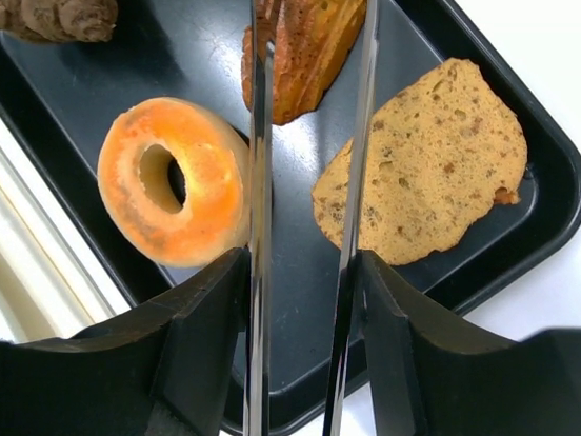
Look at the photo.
Q: In this image, is the point at (445, 81) over 50 cm away from the camera?
A: No.
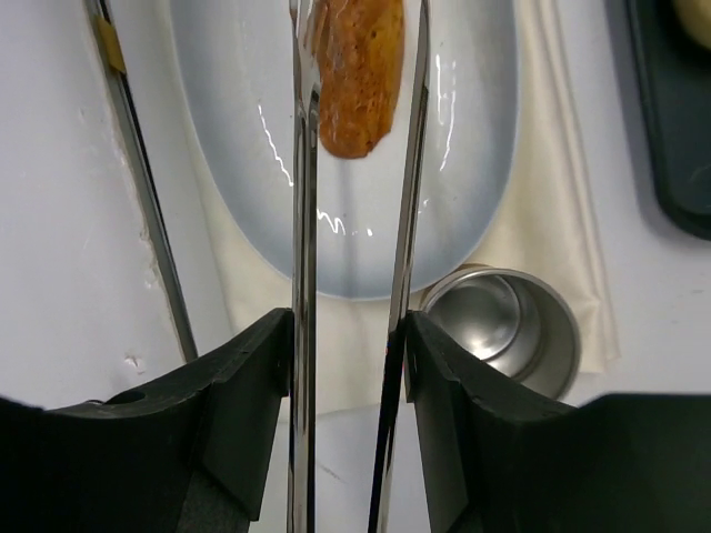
Q: In this image, is the point at (610, 315) over 10 cm away from the camera?
A: Yes.
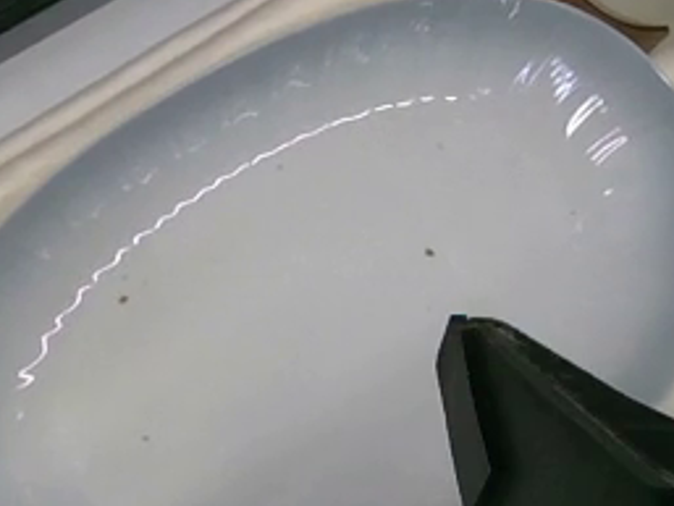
Q: In this image, is the point at (174, 360) over 60 cm away from the camera?
A: No.
